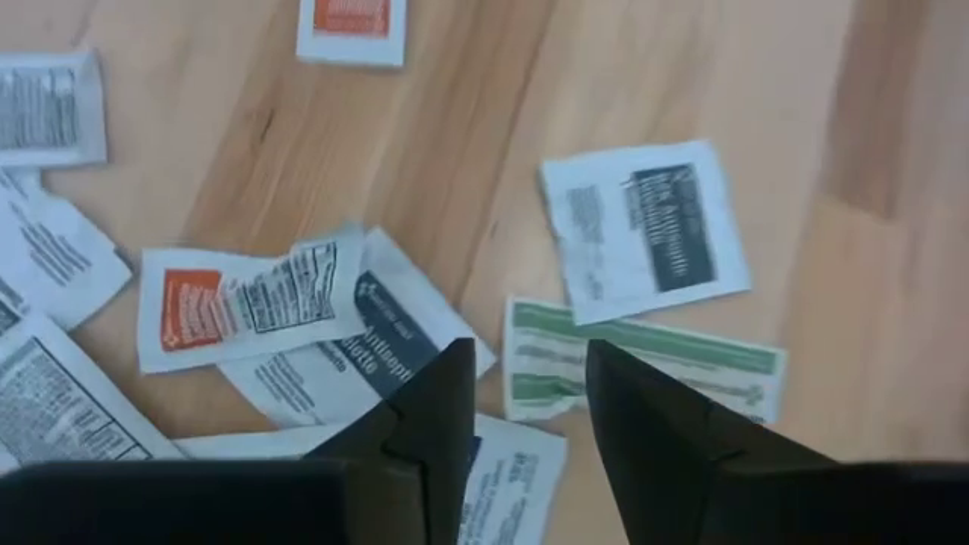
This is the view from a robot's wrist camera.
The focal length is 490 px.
Give the horizontal direction the orange label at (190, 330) has to move in to be centred in the image.
Options: right | left
Answer:
right
in the frame, does the orange label sit left or right of the long pale-green-printed paper strip packet?
Options: left | right
Answer:
left
Is the orange label too wide to grasp if the fingers open to 24 mm?
Options: No | Yes
Answer:
No
